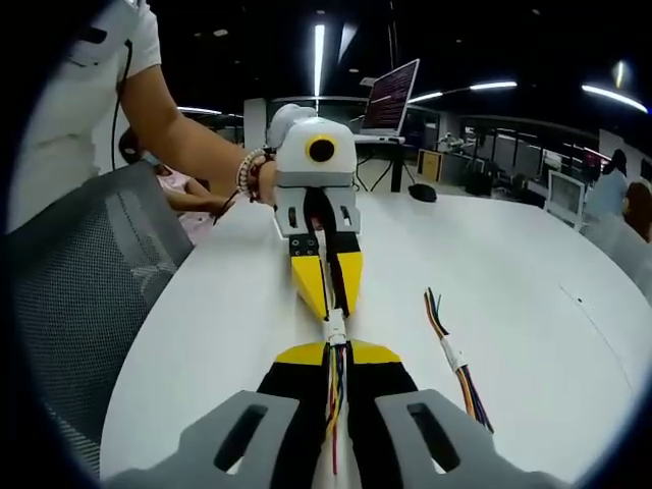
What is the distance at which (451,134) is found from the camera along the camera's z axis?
166.85 inches

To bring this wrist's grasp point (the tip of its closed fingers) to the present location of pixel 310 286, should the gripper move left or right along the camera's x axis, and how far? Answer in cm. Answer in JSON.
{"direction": "left", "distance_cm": 2.8}

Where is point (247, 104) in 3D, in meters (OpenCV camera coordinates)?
(-2.598, -4.311, 5.035)

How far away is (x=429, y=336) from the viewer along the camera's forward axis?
166 mm

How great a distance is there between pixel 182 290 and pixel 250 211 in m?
0.265

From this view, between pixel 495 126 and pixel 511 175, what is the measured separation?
4.309ft

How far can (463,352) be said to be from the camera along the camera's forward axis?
5.31 inches

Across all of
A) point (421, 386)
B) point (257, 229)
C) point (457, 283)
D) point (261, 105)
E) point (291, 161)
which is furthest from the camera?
point (261, 105)

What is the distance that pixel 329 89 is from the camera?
4.740 m

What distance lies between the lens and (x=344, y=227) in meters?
0.187

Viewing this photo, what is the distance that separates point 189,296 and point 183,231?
146 millimetres

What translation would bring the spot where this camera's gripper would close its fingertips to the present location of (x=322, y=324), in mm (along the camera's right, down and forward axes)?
(-21, 12, 55)

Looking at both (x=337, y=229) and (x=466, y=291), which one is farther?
(x=466, y=291)

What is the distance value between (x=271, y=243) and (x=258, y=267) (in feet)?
0.202

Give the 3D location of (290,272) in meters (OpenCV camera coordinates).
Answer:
(-0.050, 0.029, 0.250)

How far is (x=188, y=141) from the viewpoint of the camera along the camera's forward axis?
0.816 ft

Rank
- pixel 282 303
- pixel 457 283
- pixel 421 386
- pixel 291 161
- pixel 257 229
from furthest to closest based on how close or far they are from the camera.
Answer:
1. pixel 257 229
2. pixel 457 283
3. pixel 282 303
4. pixel 291 161
5. pixel 421 386

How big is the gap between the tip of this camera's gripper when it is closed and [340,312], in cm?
2.2

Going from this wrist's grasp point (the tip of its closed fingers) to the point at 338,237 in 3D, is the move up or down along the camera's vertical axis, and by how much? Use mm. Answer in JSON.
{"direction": "up", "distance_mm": 64}

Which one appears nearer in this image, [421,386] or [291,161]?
[421,386]

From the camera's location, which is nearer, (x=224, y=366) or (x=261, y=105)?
(x=224, y=366)

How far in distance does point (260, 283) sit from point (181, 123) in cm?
29.4

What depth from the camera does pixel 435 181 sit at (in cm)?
433.0

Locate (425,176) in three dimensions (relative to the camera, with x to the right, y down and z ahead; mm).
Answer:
(2190, -1707, 4639)

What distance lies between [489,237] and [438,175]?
15.279ft

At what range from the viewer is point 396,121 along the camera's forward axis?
47.5cm

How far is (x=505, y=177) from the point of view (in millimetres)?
3639
